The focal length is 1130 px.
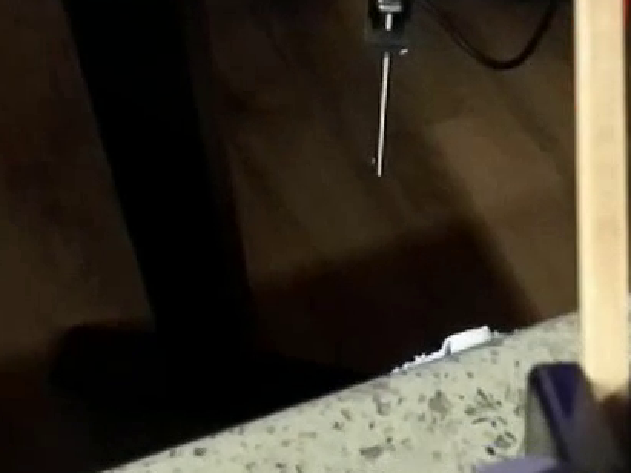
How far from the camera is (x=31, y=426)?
120.9cm

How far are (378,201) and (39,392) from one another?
18.77 inches

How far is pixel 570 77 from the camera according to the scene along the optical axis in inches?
61.70

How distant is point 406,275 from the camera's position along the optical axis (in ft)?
4.471

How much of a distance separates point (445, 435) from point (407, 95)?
131.1 cm

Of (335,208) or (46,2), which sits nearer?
(335,208)

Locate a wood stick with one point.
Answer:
[602,91]

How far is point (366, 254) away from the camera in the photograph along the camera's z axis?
4.541ft

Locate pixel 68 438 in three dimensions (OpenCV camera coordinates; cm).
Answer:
(-25.9, 21.4, 119.8)

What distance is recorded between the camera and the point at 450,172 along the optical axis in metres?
1.464

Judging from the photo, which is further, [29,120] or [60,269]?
[29,120]

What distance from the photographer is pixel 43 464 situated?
1178mm

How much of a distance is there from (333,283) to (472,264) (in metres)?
0.171

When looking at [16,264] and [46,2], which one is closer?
[16,264]

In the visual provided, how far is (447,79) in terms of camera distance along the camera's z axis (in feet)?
5.144

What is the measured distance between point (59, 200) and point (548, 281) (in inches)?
23.94

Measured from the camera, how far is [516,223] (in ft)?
4.616

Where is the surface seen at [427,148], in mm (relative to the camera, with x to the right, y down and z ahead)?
(149, -115, 1491)
